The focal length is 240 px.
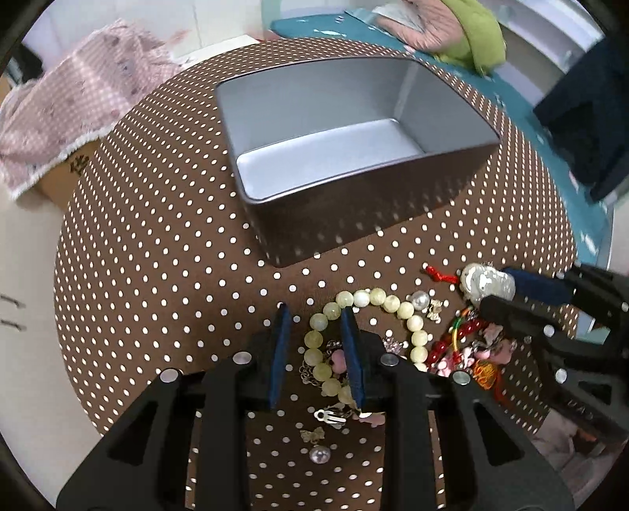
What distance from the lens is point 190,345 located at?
0.118 meters

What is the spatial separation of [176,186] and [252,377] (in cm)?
14.9

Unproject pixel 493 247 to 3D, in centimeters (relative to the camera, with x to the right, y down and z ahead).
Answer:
(13.2, -0.6, 14.4)

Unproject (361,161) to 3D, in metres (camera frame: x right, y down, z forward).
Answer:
(0.033, -0.066, 0.159)

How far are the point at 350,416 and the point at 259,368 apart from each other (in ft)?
0.229

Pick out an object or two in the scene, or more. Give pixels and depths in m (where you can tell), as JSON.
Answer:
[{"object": "single pearl", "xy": [319, 456], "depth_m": 0.092}, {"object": "white clip charm", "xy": [329, 416], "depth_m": 0.103}, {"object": "cardboard box", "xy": [68, 177]}, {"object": "bronze butterfly charm", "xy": [312, 434], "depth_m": 0.101}, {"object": "cream bead bracelet", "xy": [378, 299]}]

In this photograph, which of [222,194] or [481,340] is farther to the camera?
[222,194]

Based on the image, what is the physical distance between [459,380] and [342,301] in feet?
0.246

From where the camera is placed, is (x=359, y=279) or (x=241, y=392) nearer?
(x=241, y=392)

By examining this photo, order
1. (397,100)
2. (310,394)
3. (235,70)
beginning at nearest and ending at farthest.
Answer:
1. (310,394)
2. (397,100)
3. (235,70)

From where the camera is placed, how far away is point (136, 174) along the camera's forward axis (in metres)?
0.159

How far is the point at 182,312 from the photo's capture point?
12.4cm

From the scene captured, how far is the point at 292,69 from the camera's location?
110mm

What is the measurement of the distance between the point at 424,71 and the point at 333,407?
8.62 inches

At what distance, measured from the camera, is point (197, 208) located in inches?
5.80

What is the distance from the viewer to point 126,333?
117 millimetres

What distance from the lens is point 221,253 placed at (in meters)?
0.137

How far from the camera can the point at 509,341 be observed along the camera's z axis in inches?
4.08
